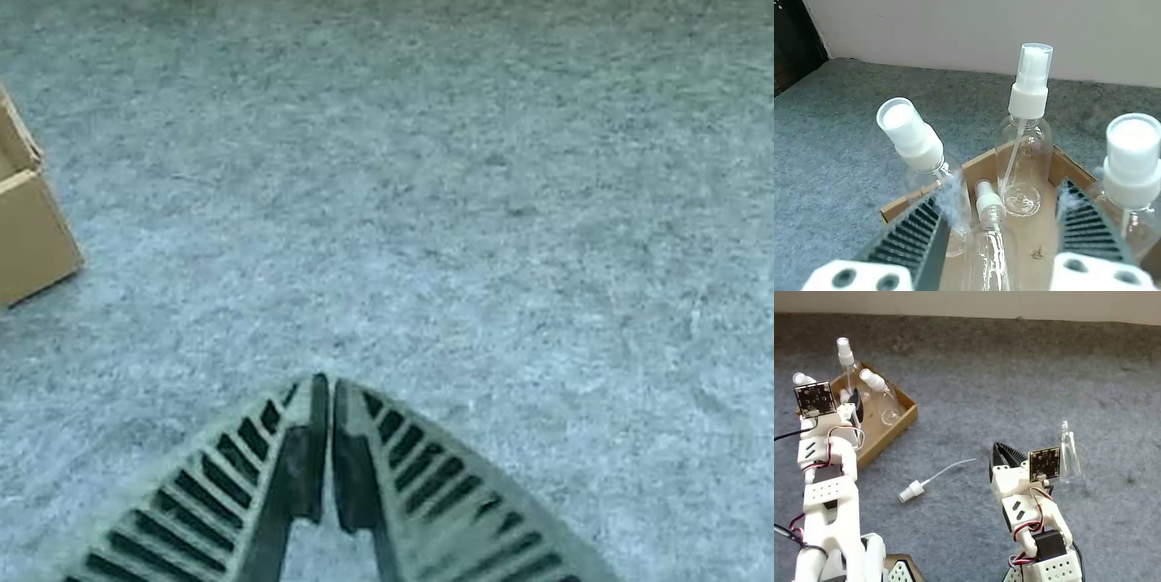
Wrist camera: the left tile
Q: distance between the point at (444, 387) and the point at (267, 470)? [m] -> Somewhere around 0.138 meters.
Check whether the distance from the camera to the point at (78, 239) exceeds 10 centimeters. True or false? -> true
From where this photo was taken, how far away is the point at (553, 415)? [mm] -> Somewhere near 233 millimeters.
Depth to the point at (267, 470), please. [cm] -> Maybe 10.9 centimeters.
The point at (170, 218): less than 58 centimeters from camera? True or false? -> true
